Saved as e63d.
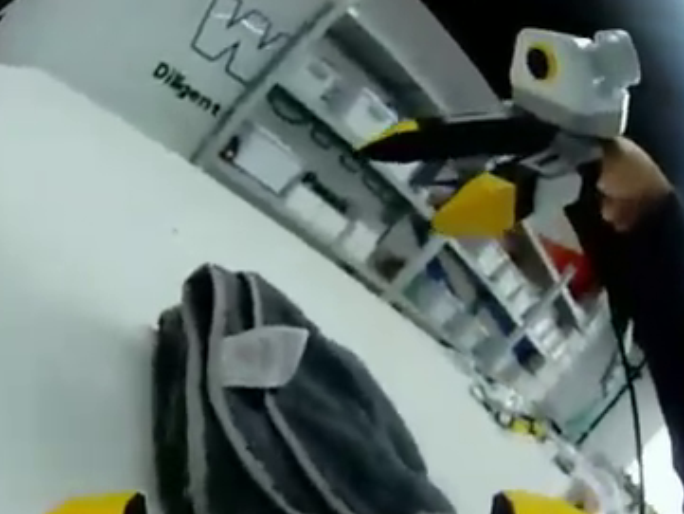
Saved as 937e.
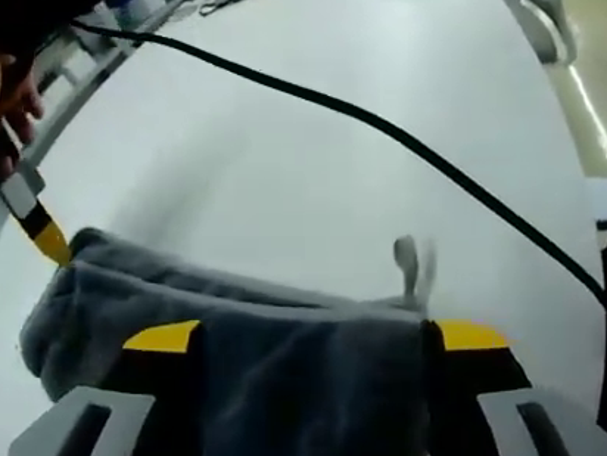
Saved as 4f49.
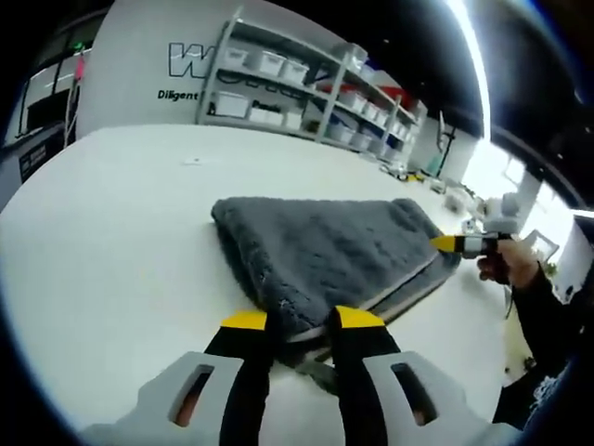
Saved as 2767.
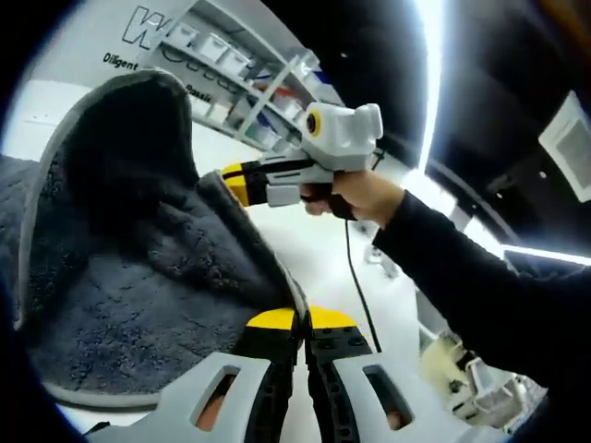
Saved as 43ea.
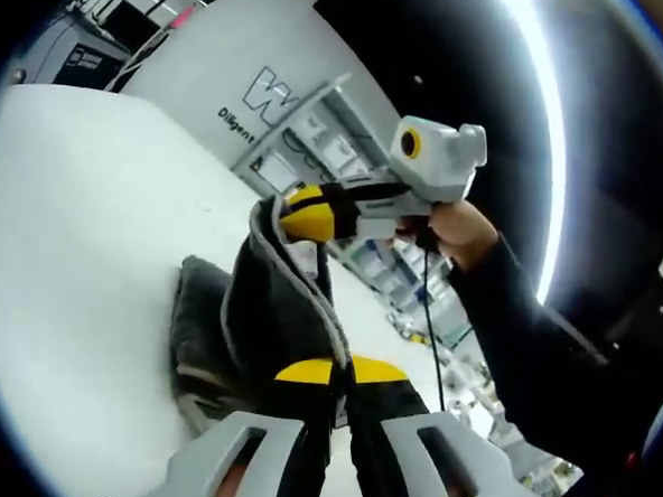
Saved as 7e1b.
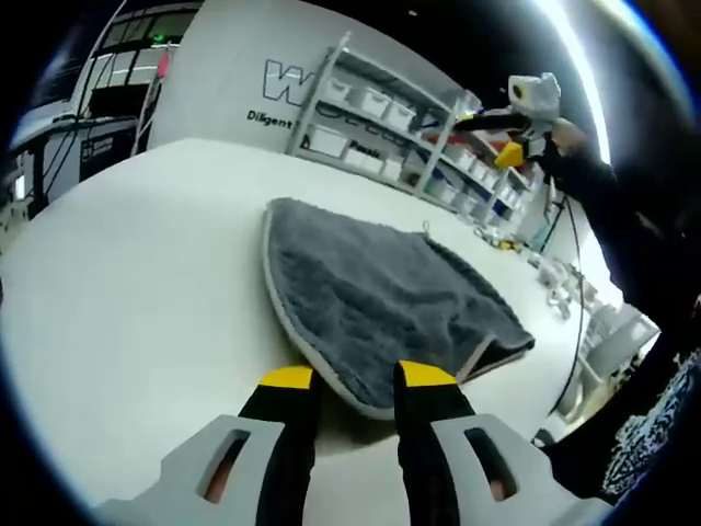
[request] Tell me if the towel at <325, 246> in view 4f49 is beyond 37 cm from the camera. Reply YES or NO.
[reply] NO
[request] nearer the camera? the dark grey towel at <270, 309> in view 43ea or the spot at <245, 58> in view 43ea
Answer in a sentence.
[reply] Between the dark grey towel at <270, 309> in view 43ea and the spot at <245, 58> in view 43ea, the one closer to the camera is the dark grey towel at <270, 309> in view 43ea.
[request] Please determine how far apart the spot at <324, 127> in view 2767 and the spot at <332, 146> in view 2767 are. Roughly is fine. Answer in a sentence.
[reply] Measured in 3D, the distance from the spot at <324, 127> in view 2767 to the spot at <332, 146> in view 2767 is 2 cm.
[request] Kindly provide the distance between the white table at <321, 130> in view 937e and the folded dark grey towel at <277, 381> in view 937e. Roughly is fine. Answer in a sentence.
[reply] A straight line from the white table at <321, 130> in view 937e to the folded dark grey towel at <277, 381> in view 937e would be 20 cm long.
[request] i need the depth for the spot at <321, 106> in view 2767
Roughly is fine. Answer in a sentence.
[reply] The spot at <321, 106> in view 2767 sits 18 cm from the camera.
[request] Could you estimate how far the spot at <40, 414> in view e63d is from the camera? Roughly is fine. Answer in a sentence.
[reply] Looking through the camera, the spot at <40, 414> in view e63d is about 12 cm away.
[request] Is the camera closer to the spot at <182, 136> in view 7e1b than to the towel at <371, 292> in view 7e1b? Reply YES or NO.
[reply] NO
